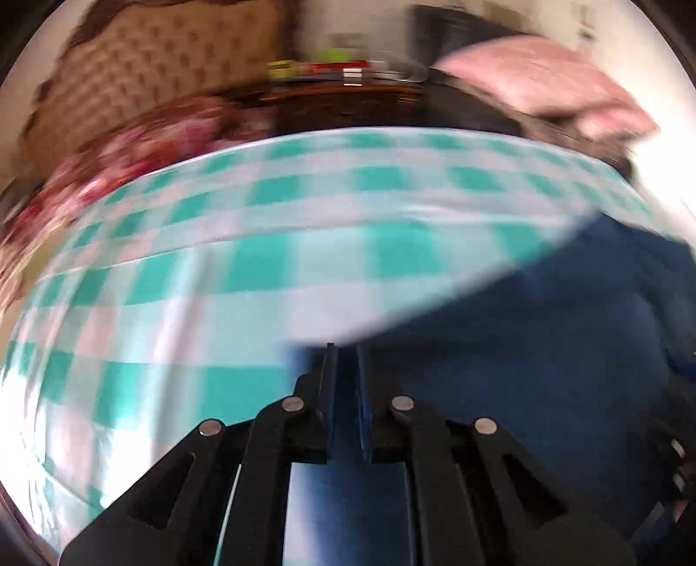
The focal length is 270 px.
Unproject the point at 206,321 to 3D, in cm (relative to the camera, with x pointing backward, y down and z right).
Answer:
(-16.8, 2.4, -9.7)

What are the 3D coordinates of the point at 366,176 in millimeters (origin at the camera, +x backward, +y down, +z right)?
(-272, -118, 21)

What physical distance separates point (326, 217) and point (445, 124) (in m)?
0.699

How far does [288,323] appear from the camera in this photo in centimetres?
16.4

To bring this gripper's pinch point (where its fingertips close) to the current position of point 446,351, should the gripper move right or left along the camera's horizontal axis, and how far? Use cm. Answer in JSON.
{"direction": "right", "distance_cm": 5.7}

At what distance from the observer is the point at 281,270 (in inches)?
7.60

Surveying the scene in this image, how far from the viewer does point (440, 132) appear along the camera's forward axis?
1.207ft

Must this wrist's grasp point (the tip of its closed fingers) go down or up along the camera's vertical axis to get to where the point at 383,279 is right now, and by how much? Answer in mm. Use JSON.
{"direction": "up", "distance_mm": 40}

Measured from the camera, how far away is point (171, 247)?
0.225m

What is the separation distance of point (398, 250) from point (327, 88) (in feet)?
2.966

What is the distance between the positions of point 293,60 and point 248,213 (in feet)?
3.801

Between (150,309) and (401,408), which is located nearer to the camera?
(401,408)

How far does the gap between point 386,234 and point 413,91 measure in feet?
3.076

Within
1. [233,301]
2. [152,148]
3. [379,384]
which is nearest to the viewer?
[379,384]

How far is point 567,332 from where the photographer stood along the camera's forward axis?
14.0 cm

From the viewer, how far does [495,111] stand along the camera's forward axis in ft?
1.829

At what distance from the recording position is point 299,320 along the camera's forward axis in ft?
0.542

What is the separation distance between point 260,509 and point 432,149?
38.8 centimetres

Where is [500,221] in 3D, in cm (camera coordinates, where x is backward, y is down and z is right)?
(-21.7, -6.2, 14.3)

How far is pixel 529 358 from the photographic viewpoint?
13.4 centimetres

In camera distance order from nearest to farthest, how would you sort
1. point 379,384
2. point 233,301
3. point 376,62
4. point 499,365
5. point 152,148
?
point 379,384 → point 499,365 → point 233,301 → point 152,148 → point 376,62

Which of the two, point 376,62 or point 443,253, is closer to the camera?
point 443,253

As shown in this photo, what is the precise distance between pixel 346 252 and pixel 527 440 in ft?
0.573

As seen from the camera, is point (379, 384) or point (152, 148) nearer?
point (379, 384)

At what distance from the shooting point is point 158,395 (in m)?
0.133

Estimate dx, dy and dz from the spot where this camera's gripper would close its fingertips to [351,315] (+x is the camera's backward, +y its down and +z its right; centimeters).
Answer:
(-3.5, -1.7, 0.3)

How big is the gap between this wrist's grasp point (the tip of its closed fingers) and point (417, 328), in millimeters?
50
